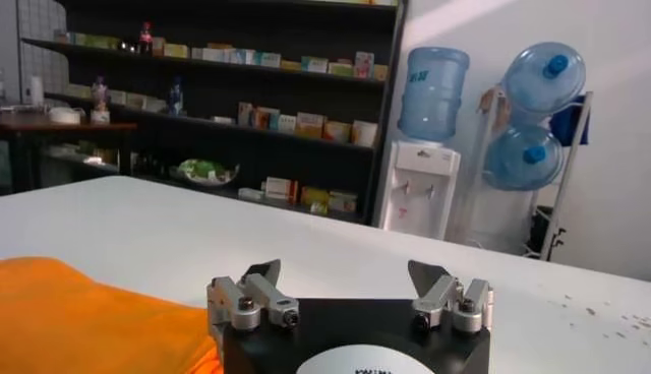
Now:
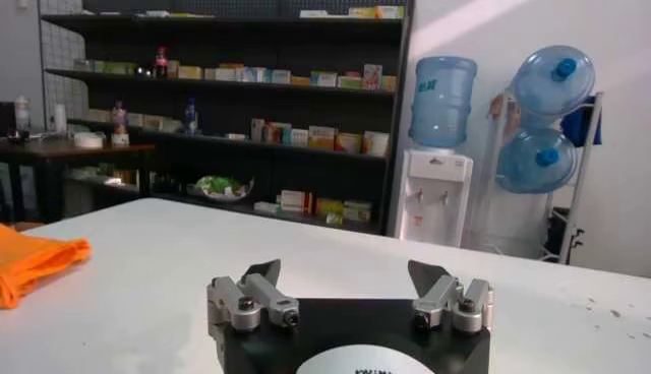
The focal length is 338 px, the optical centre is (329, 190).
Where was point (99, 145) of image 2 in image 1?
[76, 121]
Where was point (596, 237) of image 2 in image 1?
[577, 237]
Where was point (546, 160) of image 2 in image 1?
[533, 157]
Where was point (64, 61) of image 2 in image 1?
[43, 32]
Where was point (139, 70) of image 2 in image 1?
[123, 45]
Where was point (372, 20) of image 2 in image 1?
[366, 6]
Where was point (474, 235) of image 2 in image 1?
[458, 230]
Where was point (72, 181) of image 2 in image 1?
[50, 158]
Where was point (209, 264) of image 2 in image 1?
[171, 246]
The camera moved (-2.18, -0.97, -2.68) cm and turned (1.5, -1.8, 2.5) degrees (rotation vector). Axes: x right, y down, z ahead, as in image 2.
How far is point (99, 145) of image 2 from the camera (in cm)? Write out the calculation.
Same point in image 1: (76, 121)
Lens distortion: small
Without the rotation = (76, 121) rotated by (-1.5, 1.8, -2.5) degrees = (91, 142)
Shift in x = 91 − 99 = -8 px, too small to triangulate
Depth by eye ≈ 164.0 cm
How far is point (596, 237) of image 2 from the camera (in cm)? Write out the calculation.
Same point in image 1: (577, 237)
Lens distortion: small
Without the rotation = (577, 237) rotated by (-1.5, 1.8, -2.5) degrees = (597, 236)
Shift in x = 597 − 596 = 1 px, too small to triangulate
Depth by eye ≈ 167.3 cm
